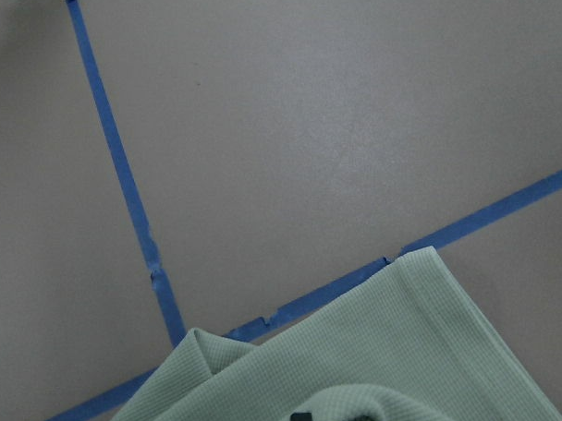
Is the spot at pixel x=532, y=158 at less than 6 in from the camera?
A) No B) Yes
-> A
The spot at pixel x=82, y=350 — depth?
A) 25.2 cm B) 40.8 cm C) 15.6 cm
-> A
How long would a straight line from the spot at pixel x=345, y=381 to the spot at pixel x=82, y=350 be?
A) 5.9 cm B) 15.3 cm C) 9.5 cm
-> B
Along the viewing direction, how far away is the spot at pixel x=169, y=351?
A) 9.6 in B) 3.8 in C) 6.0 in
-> A
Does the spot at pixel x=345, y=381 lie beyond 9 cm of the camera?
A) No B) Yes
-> B
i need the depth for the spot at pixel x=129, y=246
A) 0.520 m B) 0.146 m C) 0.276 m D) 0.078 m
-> C
